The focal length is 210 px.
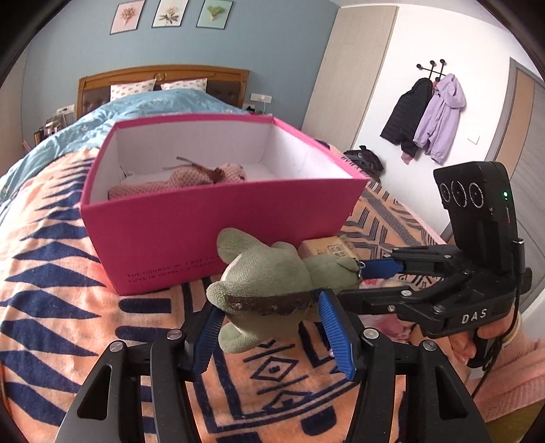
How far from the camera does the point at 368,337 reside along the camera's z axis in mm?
71

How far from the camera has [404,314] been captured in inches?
4.11

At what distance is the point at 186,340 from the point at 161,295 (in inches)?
4.90

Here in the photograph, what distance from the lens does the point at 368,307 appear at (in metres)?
0.120

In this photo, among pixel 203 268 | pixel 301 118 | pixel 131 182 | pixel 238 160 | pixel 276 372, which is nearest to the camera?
pixel 276 372

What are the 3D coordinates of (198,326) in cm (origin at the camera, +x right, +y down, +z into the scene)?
(-3.2, 3.7, 8.0)

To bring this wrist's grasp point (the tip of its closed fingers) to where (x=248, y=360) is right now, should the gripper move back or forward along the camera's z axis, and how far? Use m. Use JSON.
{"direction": "forward", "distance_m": 0.024}

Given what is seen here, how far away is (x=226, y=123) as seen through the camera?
319 mm

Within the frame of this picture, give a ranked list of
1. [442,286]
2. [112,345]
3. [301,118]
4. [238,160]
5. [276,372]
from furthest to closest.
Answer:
[301,118] > [238,160] > [276,372] > [442,286] > [112,345]

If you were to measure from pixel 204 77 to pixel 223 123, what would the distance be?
1876 mm

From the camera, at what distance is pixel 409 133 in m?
1.146

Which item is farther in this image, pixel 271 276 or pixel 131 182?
pixel 131 182

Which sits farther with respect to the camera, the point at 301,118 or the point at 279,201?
the point at 301,118

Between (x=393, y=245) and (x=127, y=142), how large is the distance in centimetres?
48.8

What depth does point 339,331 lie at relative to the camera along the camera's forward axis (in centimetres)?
8.0

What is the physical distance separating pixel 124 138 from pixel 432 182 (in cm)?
171.6

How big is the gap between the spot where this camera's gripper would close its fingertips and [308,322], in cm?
8.7

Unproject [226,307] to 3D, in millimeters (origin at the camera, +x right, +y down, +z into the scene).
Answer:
(-23, 32, 96)

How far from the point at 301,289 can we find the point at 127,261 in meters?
0.133

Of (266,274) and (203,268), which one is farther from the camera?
(203,268)

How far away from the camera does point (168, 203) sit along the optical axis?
0.124 metres

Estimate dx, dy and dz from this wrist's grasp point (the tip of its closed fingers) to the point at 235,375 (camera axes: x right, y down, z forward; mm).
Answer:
(-30, 73, 10)

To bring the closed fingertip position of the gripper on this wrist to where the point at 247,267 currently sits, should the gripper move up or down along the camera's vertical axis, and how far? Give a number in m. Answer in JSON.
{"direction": "up", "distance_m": 0.020}

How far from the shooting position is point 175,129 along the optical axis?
27.8cm

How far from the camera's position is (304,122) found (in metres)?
2.311

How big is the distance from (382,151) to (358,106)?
52.5cm

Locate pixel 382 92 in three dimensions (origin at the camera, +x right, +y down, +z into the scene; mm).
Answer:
(965, -1319, 1342)
